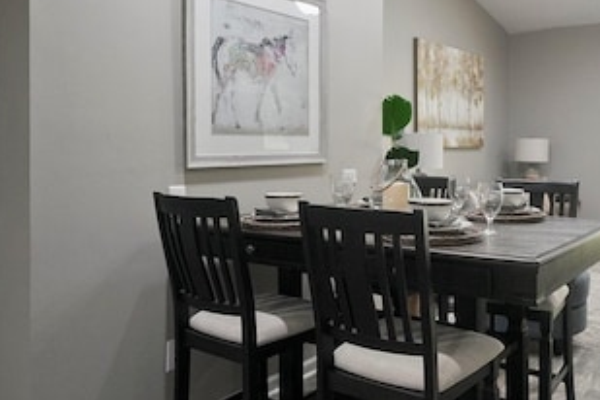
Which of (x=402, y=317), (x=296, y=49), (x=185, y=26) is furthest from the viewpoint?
(x=296, y=49)

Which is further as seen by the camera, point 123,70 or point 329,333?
point 123,70

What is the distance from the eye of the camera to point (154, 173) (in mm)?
2539

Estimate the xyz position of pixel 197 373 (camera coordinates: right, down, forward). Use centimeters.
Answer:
(-44, 76, 275)

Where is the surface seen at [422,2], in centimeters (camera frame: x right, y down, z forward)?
(121, -195, 557)

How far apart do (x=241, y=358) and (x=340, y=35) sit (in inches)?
79.6

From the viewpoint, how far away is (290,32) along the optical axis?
3.04m

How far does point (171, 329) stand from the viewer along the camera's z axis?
2638 millimetres

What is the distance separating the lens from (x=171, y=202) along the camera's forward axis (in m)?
2.15

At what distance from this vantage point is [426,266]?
154 cm

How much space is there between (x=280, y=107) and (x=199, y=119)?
0.51m

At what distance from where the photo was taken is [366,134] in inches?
141

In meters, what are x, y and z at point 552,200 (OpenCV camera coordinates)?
(1.41, 0.00, 3.11)

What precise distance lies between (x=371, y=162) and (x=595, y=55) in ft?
15.3

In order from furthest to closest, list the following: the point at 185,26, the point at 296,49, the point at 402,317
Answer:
the point at 296,49
the point at 185,26
the point at 402,317

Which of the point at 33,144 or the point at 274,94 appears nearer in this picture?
the point at 33,144

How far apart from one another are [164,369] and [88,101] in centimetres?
114

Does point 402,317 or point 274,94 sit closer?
point 402,317

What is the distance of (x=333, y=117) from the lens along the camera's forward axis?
11.0ft

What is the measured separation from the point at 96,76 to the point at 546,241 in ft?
5.78

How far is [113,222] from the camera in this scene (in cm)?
241

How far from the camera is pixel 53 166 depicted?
221cm

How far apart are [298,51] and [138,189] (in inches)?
45.2
